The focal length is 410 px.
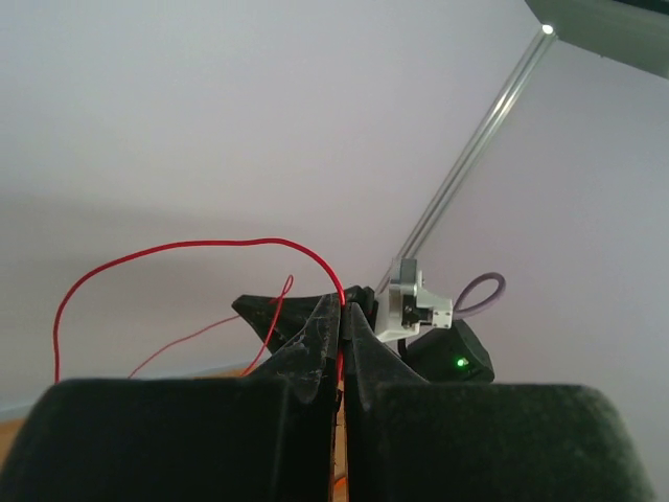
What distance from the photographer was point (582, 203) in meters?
0.844

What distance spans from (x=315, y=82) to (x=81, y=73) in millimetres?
315

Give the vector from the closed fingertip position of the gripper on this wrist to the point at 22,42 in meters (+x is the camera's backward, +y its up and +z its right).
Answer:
(-0.248, 0.227, -0.312)

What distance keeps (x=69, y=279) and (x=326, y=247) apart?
0.482m

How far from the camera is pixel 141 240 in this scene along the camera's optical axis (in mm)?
603

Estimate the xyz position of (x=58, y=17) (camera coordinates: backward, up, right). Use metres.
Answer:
(-0.402, 0.236, -0.282)

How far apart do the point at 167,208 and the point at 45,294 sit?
0.203m

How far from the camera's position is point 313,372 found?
0.080 meters

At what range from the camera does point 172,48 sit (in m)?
0.479

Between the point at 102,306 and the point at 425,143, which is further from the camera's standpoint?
the point at 425,143

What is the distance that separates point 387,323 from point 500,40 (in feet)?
2.481

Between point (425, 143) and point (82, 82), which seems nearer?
point (82, 82)

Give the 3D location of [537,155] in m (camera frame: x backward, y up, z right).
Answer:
(-0.909, 0.223, 0.441)

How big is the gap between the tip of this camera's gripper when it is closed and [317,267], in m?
0.772

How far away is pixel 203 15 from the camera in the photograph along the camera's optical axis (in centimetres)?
47.8

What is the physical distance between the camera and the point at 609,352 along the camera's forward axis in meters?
0.807

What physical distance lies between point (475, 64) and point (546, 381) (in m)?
0.691

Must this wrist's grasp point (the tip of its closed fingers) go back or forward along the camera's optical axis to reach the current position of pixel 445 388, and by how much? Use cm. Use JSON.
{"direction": "back", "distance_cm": 11.5}

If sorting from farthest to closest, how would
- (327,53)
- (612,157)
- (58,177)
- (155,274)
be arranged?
(612,157) > (155,274) > (327,53) > (58,177)

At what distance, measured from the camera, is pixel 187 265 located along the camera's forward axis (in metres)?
0.686

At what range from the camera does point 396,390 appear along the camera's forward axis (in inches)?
1.35

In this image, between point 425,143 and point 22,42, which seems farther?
point 425,143

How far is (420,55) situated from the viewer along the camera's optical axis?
0.726 m

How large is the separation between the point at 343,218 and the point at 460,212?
33.8 centimetres

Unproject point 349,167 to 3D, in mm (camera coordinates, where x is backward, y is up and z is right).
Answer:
(-790, 168, 17)

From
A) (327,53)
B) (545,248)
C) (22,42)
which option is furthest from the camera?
(545,248)

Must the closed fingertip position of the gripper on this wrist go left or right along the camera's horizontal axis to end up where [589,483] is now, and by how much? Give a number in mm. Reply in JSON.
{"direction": "right", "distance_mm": 19}
